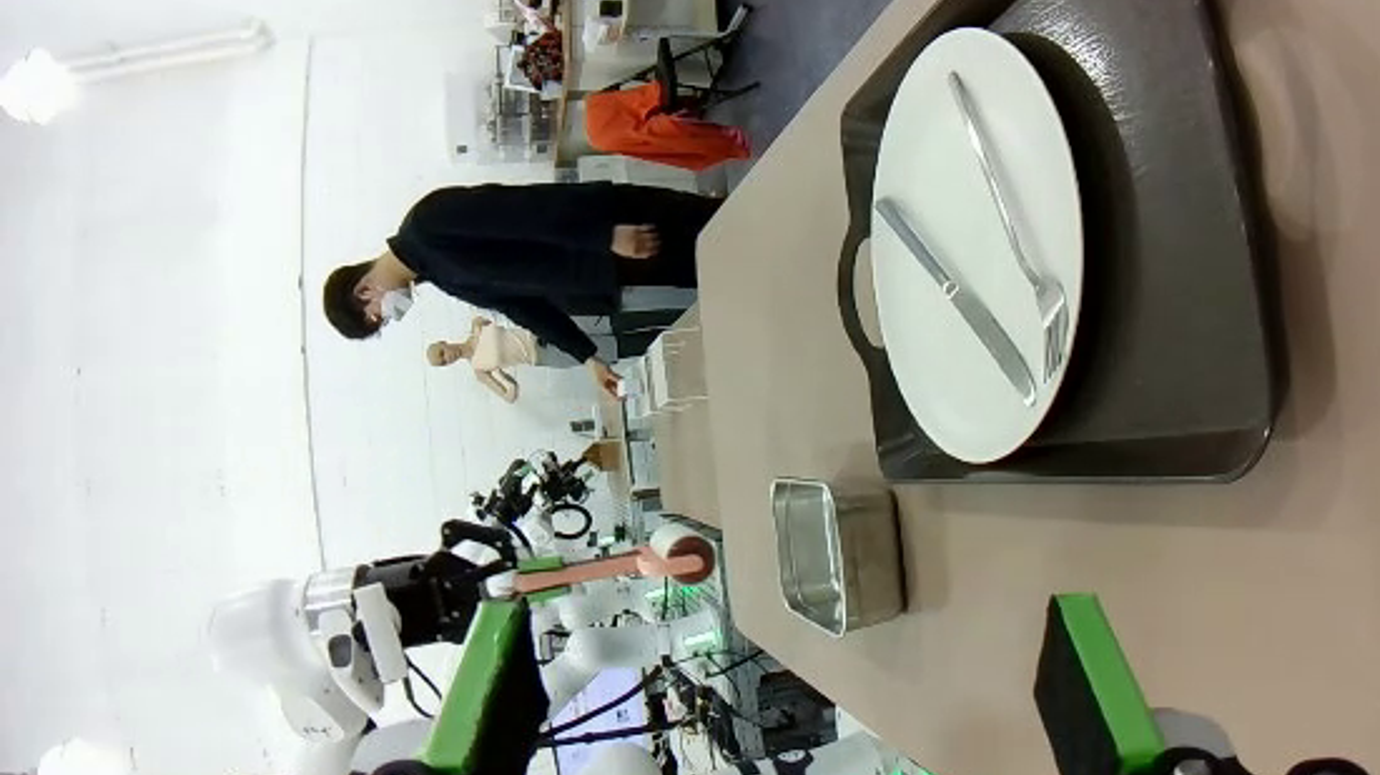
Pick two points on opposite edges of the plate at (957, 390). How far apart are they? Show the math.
Physical size ≈ 25.6 cm
Opposite edges: (977, 28), (977, 462)
Size in pixels = 462 - 28 = 434 px
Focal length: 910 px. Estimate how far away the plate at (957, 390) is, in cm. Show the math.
Depth = focal length * physical size / size in pixels = 910 * 25.6 / 434 = 53.7 cm
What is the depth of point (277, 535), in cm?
382.5
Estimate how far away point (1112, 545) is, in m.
0.452
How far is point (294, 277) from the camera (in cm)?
395.4
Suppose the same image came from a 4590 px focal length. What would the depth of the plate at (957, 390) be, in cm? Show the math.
Depth = focal length * physical size / size in pixels = 4590 * 25.6 / 434 = 270.7 cm
